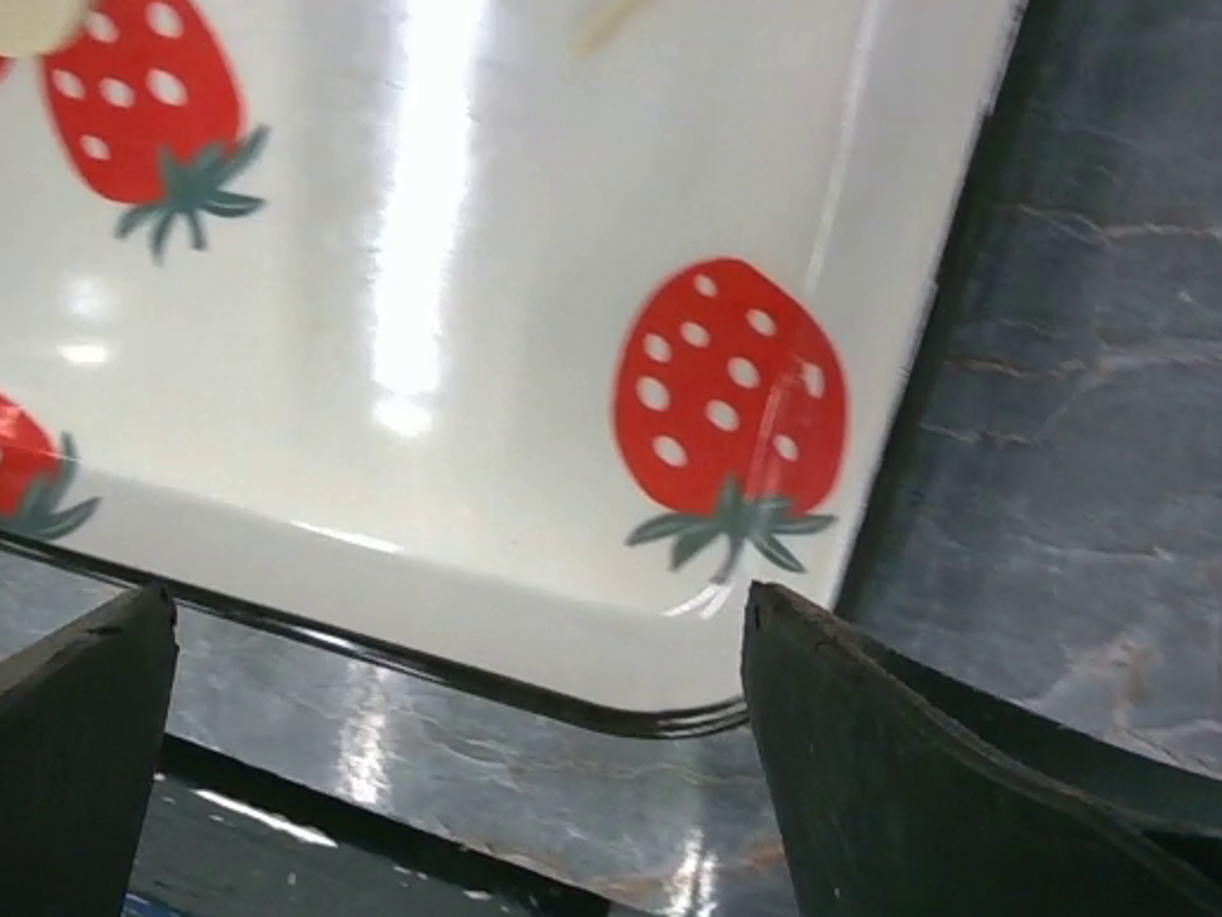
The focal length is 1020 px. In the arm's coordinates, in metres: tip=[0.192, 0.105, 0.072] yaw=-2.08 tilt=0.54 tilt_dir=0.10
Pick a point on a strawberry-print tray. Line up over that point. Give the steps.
Strawberry-print tray: pixel (362, 296)
Going straight down, the gripper lands at: (567, 438)
Error right in the image ≈ -0.044 m
Error up in the image ≈ 0.025 m
Image right, in the arm's axes = (cos(yaw), sin(yaw)) = (cos(-2.08), sin(-2.08)) = (-0.487, -0.873)
Image up, in the arm's axes = (-sin(yaw), cos(yaw)) = (0.873, -0.487)
Move = error right * image right + error up * image up = -0.044 * (-0.487, -0.873) + 0.025 * (0.873, -0.487) = (0.043, 0.026) m
New position = tip + move = (0.192, 0.105) + (0.043, 0.026) = (0.235, 0.131) m
Length of the move = sqrt(0.043^2 + 0.026^2) = 0.050 m
Lined up before moving (within 0.02 m)? 0.050 >= 0.02, so no
